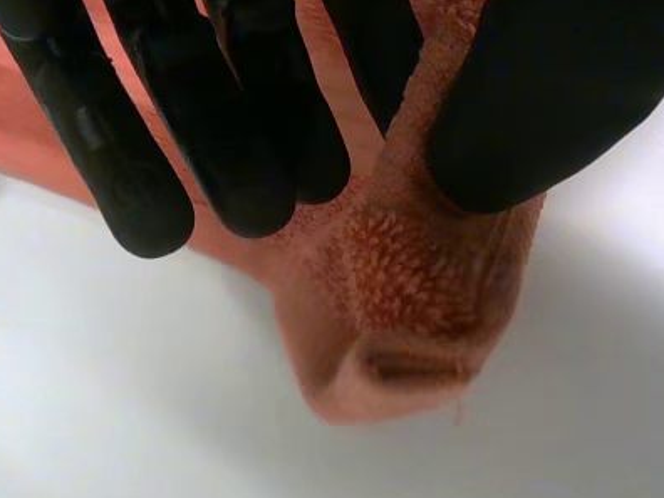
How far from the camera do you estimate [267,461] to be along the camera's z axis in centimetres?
22.2

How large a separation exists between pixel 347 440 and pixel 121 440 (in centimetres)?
8.2

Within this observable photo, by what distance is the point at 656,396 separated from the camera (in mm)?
202

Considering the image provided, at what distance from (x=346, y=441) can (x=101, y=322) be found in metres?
0.102

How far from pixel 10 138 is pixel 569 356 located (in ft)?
0.773

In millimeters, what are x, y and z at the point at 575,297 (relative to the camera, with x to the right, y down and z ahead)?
(79, 16, 213)

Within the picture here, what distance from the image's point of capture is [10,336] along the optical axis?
9.98 inches

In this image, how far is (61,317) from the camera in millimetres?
251

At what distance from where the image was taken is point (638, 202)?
0.217 m

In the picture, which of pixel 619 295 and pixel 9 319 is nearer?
pixel 619 295

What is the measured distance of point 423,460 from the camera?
0.693ft

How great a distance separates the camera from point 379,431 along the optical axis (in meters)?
0.216

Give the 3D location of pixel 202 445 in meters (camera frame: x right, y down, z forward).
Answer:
(-0.045, 0.068, 0.228)

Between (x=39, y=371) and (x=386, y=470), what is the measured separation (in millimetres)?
135

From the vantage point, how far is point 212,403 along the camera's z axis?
0.231m

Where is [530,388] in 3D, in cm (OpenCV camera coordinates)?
(6.3, 4.4, 20.9)

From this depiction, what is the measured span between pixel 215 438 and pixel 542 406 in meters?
0.110

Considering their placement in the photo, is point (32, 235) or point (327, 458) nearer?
point (327, 458)

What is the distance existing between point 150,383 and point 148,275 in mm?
40

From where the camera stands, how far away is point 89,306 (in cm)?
24.9

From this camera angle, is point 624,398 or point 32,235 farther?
point 32,235
